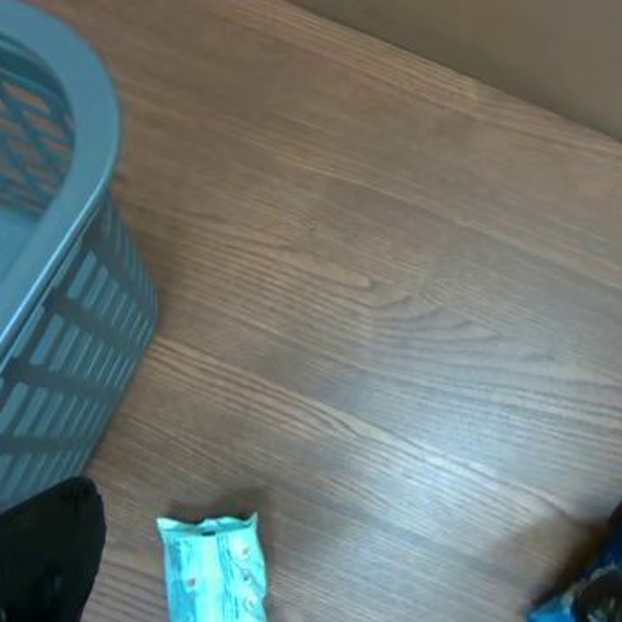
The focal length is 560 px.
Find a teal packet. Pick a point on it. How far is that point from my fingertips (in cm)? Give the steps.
Where the fingertips would meet: at (387, 512), depth: about 9.5 cm
Teal packet: at (213, 552), depth: about 41.1 cm
Forward = object depth - fingertip depth = 41.1 - 9.5 = 31.6 cm
Right of the fingertips: about -13.1 cm
Down from the fingertips: about 14.2 cm
Total distance = sqrt(forward^2 + right^2 + down^2) = sqrt(31.6^2 + (-13.1)^2 + 14.2^2) = 37.0 cm
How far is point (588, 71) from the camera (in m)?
0.550
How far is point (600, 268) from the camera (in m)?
0.556
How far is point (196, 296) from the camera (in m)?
0.495
